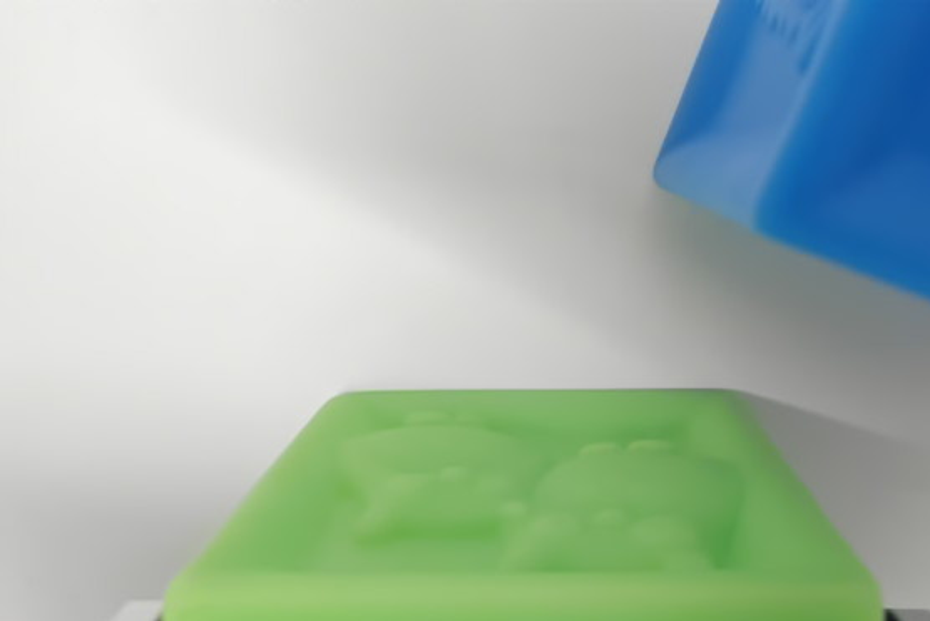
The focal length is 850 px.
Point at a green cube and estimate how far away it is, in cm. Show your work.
Position in the image: (477, 595)
Edge pixels: (168, 597), (878, 597)
Apparent size = 878 − 168 = 710 px
Physical size ≈ 5.9 cm
Distance = focal length × physical size ÷ apparent size = 850 × 5.9 ÷ 710 = 7.1 cm
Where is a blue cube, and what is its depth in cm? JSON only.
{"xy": [882, 134], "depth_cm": 5.4}
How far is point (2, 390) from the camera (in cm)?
11.1
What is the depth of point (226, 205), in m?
0.104
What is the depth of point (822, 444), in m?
0.113
